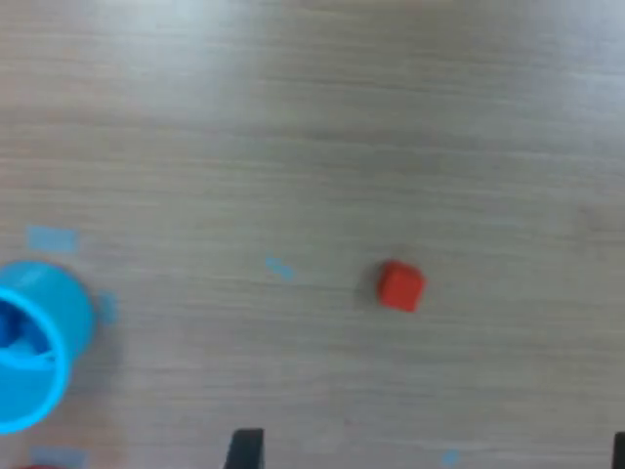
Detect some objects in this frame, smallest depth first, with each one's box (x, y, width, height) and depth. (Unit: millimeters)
blue plastic cup: [0, 261, 94, 173]; 374 mm
red cube: [378, 261, 48, 51]; 408 mm
blue tape piece: [26, 226, 52, 27]; 420 mm
blue tape piece: [266, 257, 28, 23]; 429 mm
blue tape piece: [97, 290, 20, 34]; 434 mm

